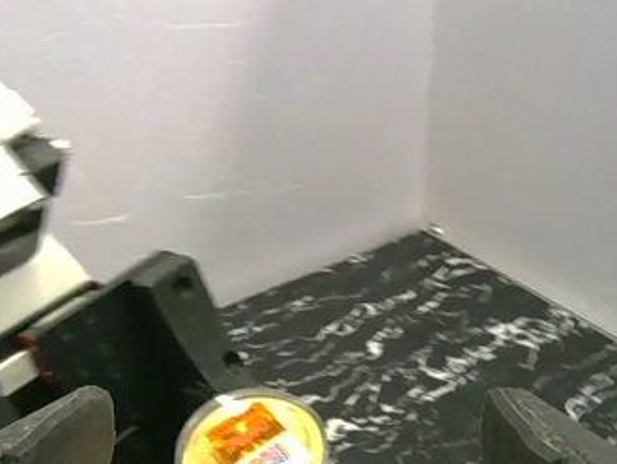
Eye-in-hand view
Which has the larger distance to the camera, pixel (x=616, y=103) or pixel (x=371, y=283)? pixel (x=371, y=283)
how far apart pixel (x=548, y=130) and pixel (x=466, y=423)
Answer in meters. 0.374
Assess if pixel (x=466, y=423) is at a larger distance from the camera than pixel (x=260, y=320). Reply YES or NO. NO
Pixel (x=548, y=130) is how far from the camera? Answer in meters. 0.879
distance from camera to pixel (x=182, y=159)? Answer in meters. 0.841
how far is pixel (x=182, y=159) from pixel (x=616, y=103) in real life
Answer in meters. 0.477
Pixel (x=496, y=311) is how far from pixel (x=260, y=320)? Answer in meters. 0.286
